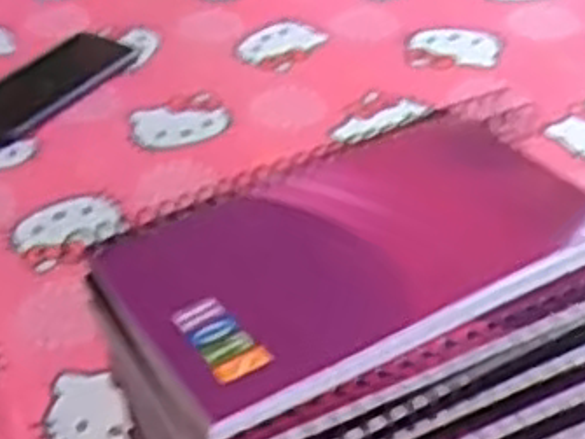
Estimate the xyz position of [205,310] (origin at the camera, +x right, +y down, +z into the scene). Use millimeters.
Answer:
(-23, 24, 271)

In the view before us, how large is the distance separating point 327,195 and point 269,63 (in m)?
0.616

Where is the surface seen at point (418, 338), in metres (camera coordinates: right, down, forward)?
(0.032, 0.030, 0.262)

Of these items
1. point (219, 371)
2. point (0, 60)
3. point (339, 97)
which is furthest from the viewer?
point (0, 60)

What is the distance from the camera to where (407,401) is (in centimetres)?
26.2

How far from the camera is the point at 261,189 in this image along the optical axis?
1.026 feet

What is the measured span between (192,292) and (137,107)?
0.609 m

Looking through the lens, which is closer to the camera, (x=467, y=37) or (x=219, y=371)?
(x=219, y=371)

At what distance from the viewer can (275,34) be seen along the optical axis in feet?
3.153

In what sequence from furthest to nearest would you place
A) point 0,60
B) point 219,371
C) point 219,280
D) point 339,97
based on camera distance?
point 0,60 → point 339,97 → point 219,280 → point 219,371

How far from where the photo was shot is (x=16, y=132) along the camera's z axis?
0.845 m

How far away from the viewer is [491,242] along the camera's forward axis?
29.0 cm

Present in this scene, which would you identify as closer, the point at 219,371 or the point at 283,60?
the point at 219,371

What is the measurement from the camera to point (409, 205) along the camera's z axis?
0.304 metres

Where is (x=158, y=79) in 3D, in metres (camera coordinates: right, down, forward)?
(-0.116, -0.120, 0.902)

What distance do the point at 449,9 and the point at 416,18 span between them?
1.30 inches

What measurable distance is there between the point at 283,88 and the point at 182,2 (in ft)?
0.690

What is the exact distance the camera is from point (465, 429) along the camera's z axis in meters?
0.281

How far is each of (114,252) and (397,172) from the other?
0.088 m

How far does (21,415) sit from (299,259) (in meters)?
0.380

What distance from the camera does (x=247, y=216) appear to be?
0.305 meters

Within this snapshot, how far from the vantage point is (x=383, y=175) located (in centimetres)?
31.6

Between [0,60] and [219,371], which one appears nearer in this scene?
[219,371]
